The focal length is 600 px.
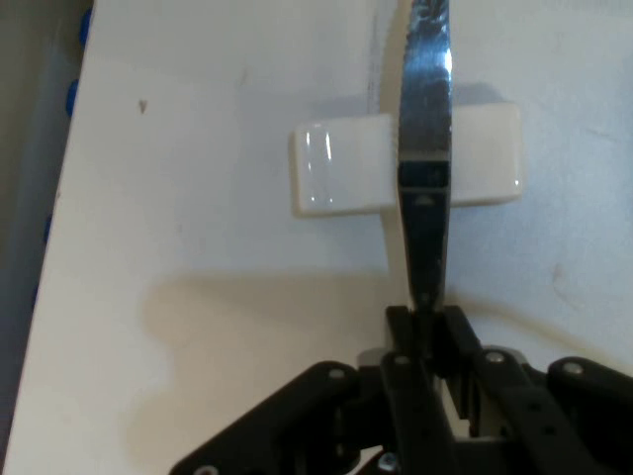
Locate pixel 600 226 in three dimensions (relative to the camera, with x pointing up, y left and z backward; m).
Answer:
(0.004, -0.094, -0.200)

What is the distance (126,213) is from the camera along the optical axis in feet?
0.720

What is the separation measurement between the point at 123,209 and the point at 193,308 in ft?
0.146

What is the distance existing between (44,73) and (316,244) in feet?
0.403

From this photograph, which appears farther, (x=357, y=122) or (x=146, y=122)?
(x=146, y=122)

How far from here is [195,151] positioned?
217 millimetres

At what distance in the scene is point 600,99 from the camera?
20.0cm

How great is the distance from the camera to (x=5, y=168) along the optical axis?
229mm

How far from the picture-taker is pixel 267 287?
0.213 metres

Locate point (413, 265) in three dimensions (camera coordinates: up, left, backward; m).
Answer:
(-0.009, -0.029, -0.178)

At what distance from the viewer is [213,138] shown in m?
0.216

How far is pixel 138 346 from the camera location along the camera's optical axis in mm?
218

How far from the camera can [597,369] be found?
0.135 meters

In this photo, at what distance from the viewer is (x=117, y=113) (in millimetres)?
220

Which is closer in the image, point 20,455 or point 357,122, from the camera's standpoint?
point 357,122

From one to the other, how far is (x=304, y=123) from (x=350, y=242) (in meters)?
0.044

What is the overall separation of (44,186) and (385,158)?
0.129m

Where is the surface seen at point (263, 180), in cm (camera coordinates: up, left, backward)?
(2.0, 1.9, -21.4)

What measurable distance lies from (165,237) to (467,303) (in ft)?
0.358

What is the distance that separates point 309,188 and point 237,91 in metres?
0.046
